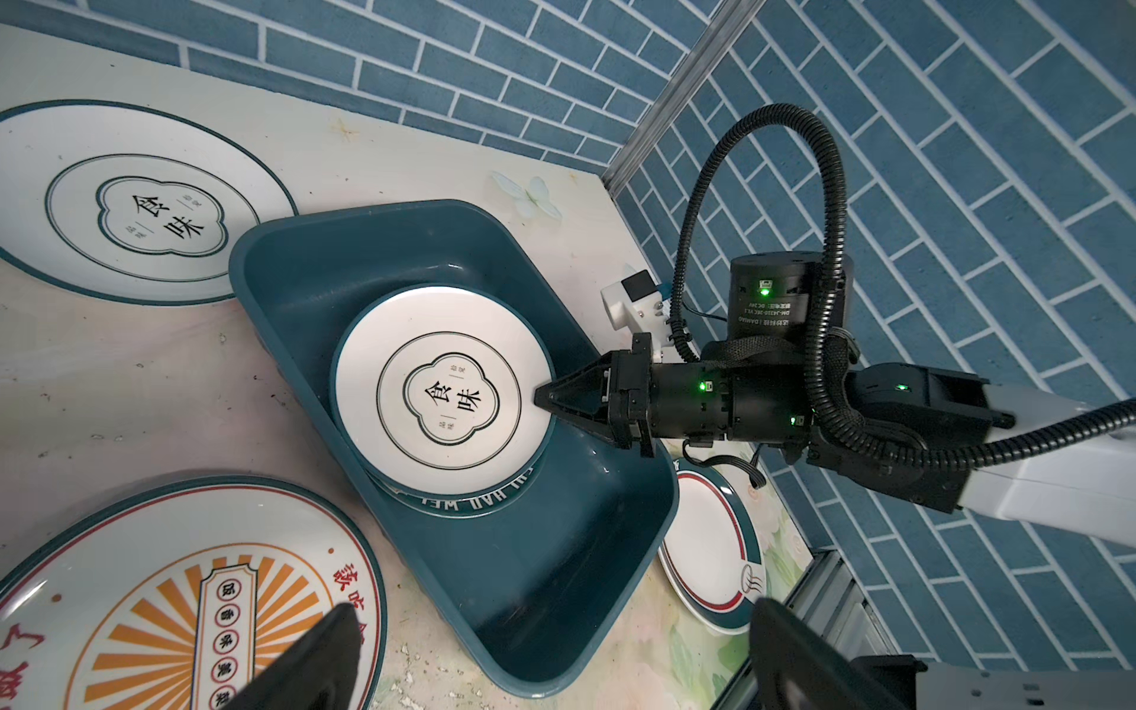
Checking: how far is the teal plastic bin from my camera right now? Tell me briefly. Looks like 0.335 meters.
